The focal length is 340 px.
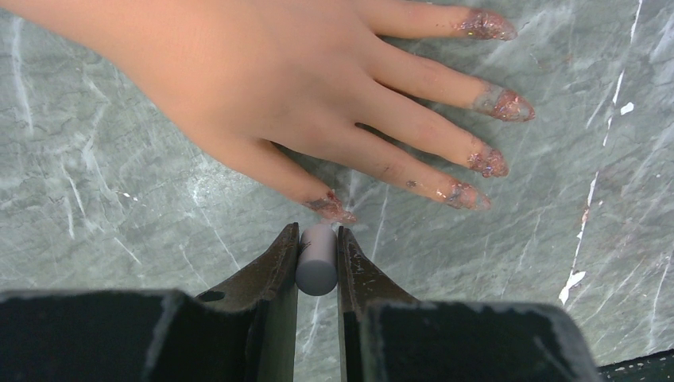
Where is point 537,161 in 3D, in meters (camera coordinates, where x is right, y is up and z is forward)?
(0.113, 0.017, 0.191)

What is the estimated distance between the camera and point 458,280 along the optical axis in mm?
229

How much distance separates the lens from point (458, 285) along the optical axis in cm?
23.2

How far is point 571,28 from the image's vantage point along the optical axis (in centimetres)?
15.7

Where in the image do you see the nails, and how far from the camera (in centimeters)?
(501, 104), 15.0 centimeters

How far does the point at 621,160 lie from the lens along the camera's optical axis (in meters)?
0.20

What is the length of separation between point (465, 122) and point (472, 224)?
0.07 m

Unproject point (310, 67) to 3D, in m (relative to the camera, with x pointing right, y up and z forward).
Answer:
(-0.009, 0.044, 0.119)

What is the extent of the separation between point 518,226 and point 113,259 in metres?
0.24

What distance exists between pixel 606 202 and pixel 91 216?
0.969 ft

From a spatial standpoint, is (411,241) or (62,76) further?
(411,241)

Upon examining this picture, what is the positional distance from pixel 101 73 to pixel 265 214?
0.310 ft

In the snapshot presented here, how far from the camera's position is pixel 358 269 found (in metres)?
0.10

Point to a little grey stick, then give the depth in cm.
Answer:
(316,267), 11.8 cm

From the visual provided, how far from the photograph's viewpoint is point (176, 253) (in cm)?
18.7

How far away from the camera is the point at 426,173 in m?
0.16

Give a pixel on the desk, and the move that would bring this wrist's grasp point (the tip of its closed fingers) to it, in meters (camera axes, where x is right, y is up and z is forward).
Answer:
(120, 207), offset (-0.101, 0.010, 0.019)

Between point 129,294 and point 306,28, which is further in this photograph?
point 306,28

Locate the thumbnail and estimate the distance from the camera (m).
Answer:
[334, 208], 0.165 m

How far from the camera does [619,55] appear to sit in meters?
0.17
